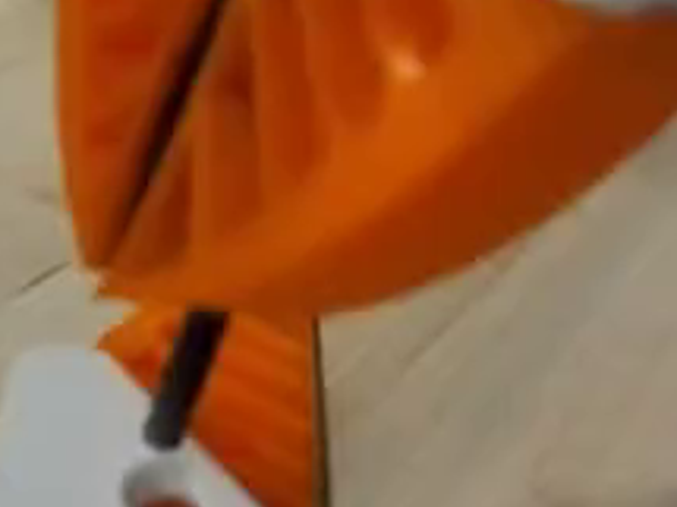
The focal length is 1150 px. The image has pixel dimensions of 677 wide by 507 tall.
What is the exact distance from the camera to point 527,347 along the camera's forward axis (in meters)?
0.407

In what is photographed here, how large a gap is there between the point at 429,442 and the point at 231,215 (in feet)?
0.871

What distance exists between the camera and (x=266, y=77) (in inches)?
4.44

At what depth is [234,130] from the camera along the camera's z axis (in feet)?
0.382

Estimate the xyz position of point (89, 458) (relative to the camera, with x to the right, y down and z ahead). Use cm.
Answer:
(-2.7, 2.2, 12.4)

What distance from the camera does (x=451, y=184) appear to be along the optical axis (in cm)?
9.8

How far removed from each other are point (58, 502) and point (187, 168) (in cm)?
3.7

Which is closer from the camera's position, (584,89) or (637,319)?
(584,89)

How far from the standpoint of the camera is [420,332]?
16.11 inches

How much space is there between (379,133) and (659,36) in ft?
0.080

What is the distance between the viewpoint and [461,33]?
93 mm

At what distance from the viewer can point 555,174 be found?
0.103m

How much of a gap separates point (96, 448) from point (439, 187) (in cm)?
5.2

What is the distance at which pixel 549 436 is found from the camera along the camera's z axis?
1.229 ft

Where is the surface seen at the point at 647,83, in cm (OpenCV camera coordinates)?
(2.5, -1.4, 9.4)

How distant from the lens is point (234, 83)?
117 millimetres

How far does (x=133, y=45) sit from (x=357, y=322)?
0.285 metres

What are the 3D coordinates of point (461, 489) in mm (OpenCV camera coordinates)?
(37, 72, 354)
